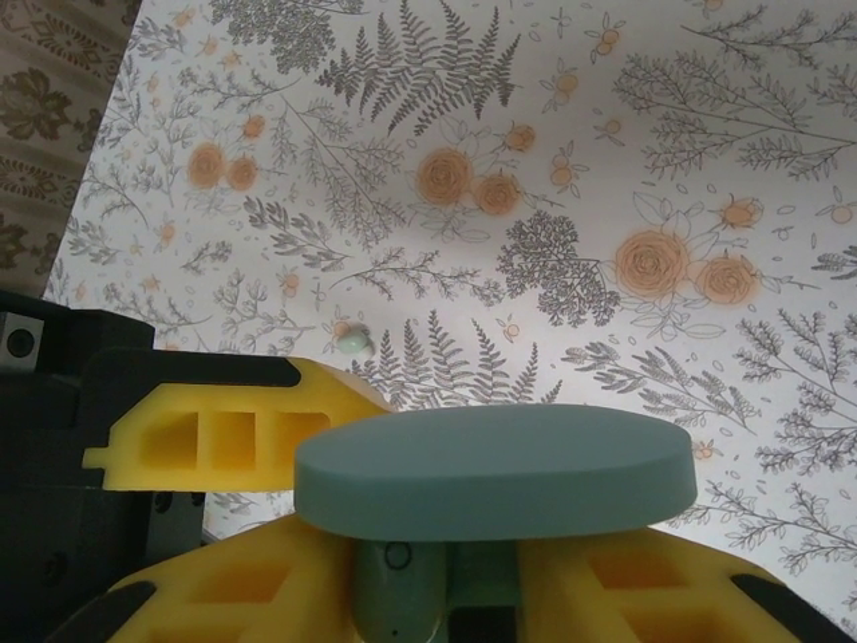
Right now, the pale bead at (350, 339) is 11.4 inches from the gripper tips.
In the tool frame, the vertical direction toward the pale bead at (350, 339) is down.
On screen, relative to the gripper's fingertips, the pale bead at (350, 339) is higher.
